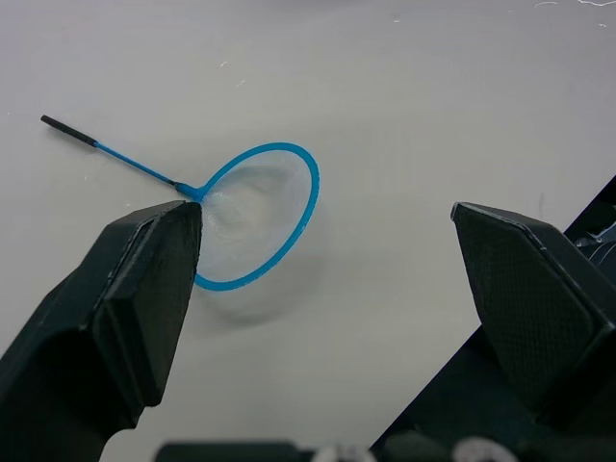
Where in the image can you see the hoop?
[258,213]

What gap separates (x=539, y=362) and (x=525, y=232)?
0.93 inches

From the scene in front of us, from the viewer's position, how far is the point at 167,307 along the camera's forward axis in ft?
0.238

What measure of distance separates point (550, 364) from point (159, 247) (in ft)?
0.233

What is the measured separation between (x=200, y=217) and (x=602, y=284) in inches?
3.45

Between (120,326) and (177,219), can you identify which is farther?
(177,219)

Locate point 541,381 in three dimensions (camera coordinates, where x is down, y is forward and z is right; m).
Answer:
(0.027, 0.065, 0.041)

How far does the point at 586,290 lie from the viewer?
0.191ft

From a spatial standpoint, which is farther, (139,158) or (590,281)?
(139,158)

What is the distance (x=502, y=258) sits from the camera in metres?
0.075

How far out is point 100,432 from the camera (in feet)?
0.203

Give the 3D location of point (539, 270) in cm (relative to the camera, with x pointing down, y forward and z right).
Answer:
(0.7, 6.5, 4.1)

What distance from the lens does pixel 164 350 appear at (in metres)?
0.071

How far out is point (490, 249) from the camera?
0.261 feet

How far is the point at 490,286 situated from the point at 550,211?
0.405 ft

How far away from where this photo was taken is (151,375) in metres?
0.066

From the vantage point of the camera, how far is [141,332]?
6.1 centimetres
